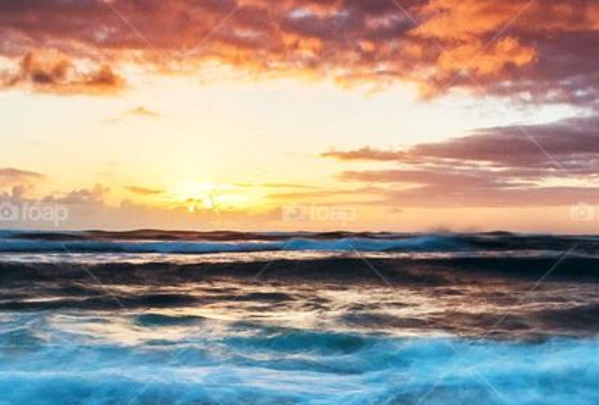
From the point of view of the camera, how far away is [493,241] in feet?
142

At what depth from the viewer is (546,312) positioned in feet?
58.3

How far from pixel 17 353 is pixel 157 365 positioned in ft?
7.69

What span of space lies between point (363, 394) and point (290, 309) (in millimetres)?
7493

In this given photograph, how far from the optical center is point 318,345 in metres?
13.5

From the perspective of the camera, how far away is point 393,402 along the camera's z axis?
9.85 metres

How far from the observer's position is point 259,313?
17.0 m

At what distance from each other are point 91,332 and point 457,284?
12.3 meters

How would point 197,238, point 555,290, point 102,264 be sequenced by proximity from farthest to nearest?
point 197,238 → point 102,264 → point 555,290

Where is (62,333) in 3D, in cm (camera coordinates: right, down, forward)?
(-408, 227, 1394)

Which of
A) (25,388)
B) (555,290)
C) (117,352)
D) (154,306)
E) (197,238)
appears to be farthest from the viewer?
(197,238)

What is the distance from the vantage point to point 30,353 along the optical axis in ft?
39.6

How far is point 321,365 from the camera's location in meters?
12.1

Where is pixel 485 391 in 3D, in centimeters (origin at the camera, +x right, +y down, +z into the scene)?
(243, 248, 1060)

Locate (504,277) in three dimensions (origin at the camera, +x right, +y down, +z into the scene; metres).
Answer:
(6.49, 2.41, 25.90)

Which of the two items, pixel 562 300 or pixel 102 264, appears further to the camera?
pixel 102 264

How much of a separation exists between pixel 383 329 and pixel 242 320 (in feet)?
9.30

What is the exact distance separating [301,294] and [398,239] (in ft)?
74.9

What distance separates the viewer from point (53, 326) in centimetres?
1468

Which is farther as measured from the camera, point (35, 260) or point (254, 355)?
point (35, 260)

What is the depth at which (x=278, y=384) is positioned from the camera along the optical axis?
1057 centimetres

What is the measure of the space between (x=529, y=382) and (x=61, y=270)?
57.3 ft

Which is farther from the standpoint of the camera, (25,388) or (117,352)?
(117,352)
